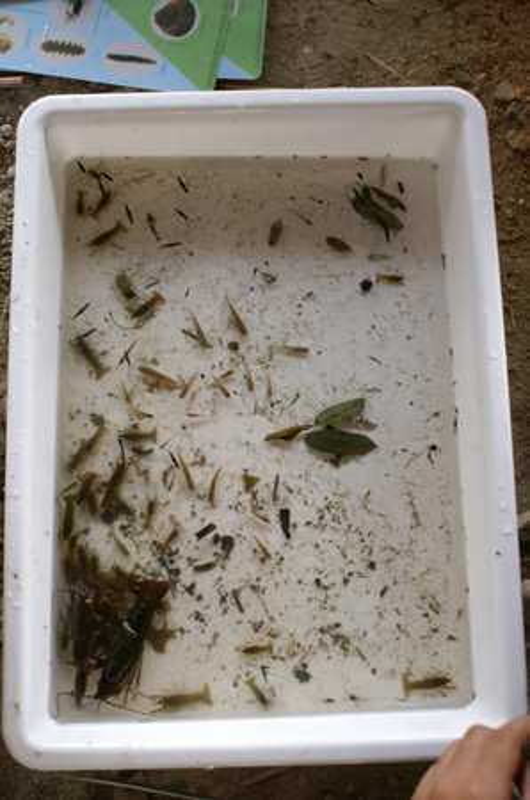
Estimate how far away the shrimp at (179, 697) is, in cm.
59.5
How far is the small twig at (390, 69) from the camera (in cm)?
71.9
